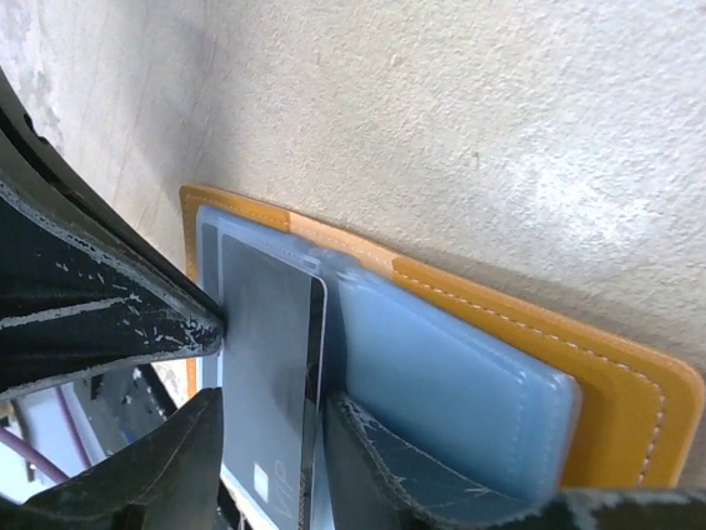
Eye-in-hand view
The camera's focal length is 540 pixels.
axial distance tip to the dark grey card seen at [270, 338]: 1.7 centimetres.
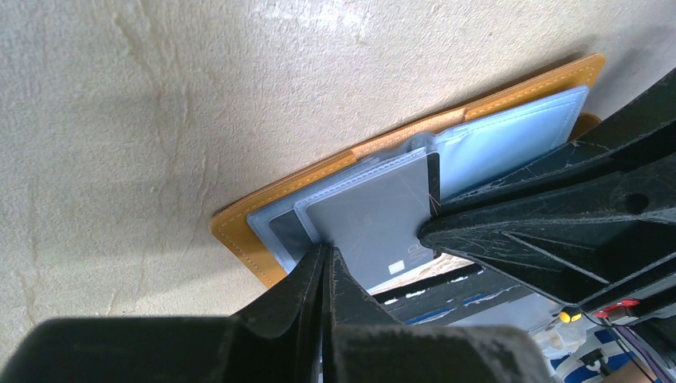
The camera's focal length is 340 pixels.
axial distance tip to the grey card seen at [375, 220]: 0.9 centimetres.
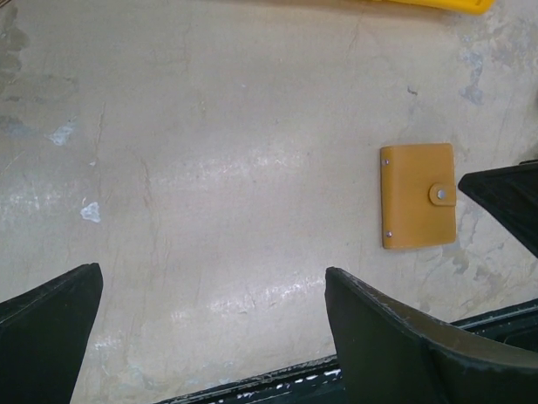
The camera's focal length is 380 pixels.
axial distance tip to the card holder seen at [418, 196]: 18.3 centimetres.
